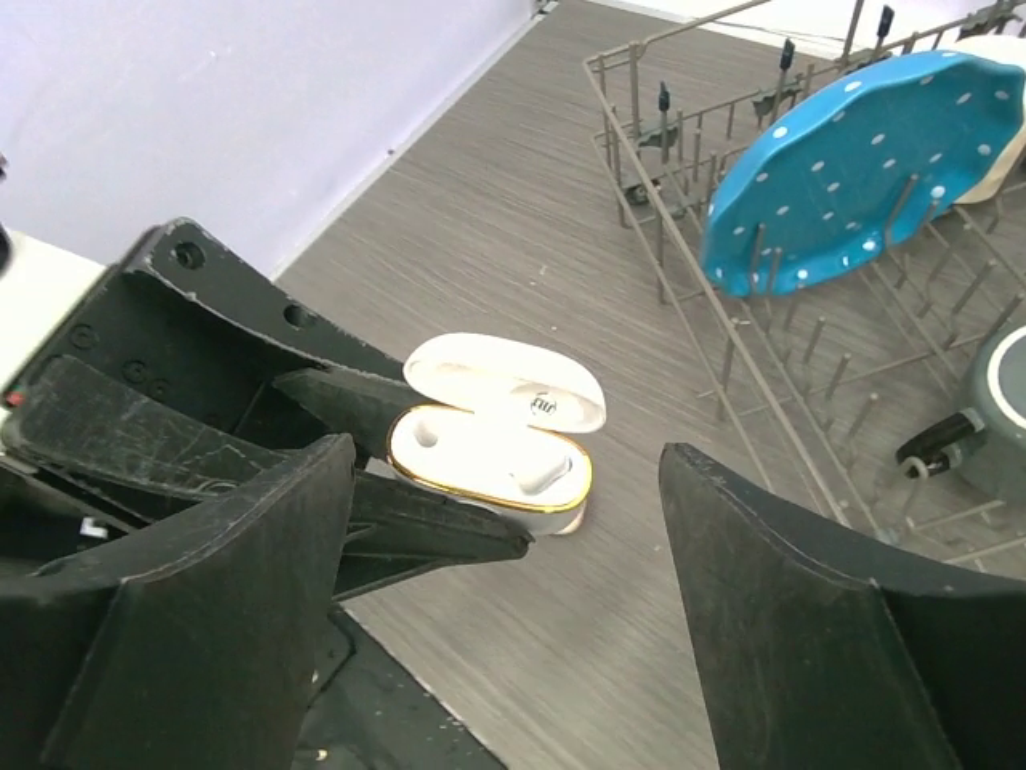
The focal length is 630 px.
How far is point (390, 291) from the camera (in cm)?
61.1
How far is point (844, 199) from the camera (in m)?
0.41
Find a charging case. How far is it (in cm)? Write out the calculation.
Pixel: (489, 448)
Edge pixels: (410, 409), (585, 453)
Size in pixels = √((585 - 410)² + (453 - 409)²) = 180 px
Physical size ≈ 4.8 cm
Depth = focal length × physical size / size in pixels = 630 × 4.8 / 180 = 16.8 cm
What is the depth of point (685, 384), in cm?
49.9
